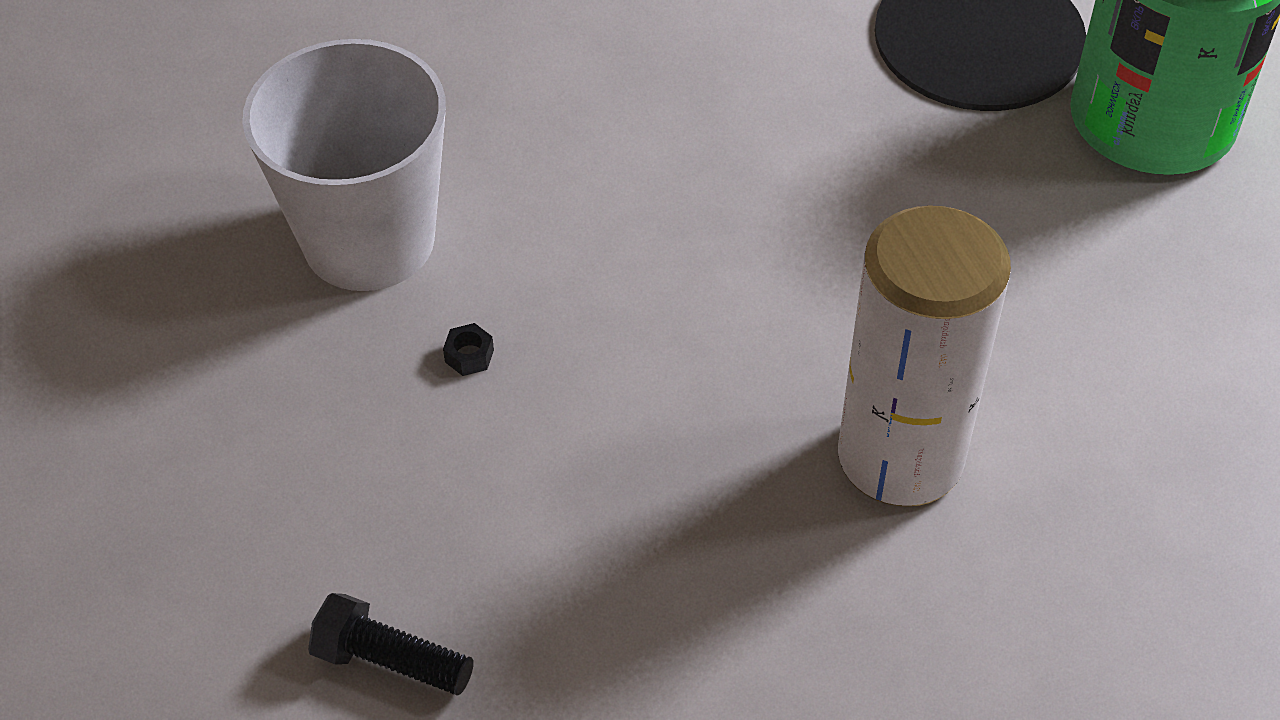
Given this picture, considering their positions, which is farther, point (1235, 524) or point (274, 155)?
point (274, 155)

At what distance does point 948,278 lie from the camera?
26.44 inches

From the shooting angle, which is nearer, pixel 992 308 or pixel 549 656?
pixel 992 308

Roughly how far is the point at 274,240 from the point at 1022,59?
37.4 cm

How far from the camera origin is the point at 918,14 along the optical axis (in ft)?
3.09

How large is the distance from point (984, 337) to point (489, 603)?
0.730 feet

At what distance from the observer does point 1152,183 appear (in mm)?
878

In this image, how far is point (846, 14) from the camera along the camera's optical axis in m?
0.95

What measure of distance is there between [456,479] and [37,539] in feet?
0.57

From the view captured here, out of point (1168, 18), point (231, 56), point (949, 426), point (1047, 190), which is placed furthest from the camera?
point (231, 56)

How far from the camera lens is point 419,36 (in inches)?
37.03

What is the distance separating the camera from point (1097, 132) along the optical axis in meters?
0.88

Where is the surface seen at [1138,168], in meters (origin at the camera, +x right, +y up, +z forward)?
(0.233, 0.090, 0.874)

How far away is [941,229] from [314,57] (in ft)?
0.97

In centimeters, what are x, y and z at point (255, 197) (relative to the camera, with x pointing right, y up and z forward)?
(-18.0, 7.6, 87.6)

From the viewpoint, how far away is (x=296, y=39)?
94.0 centimetres

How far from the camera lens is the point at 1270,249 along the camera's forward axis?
0.85 meters
